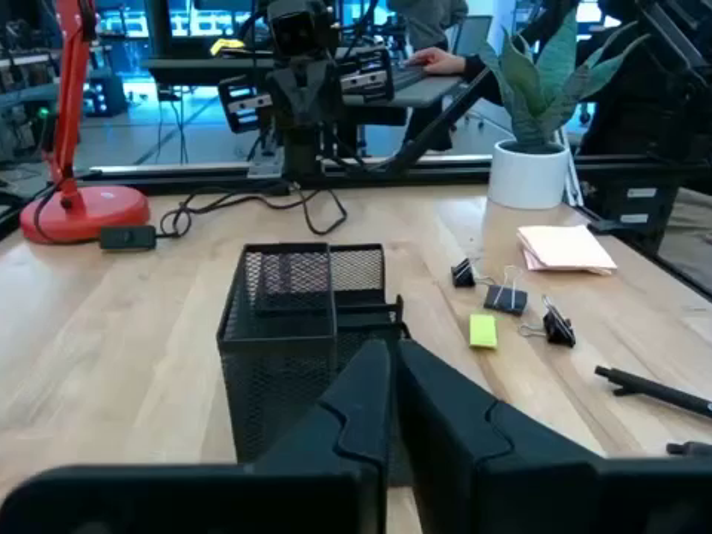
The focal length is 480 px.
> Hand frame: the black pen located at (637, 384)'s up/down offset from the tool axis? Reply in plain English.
The black pen located at (637, 384) is 12.4 cm down.
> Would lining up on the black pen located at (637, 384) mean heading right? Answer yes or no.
Yes
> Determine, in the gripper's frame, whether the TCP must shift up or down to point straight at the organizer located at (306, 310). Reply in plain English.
For pointing at the organizer located at (306, 310), the required vertical shift in the gripper's frame is down.
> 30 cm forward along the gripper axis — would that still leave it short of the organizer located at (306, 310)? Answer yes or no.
No
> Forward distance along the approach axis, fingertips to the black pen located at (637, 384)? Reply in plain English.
17.8 cm.
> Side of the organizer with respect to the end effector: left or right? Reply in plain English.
Going by the photo, left.
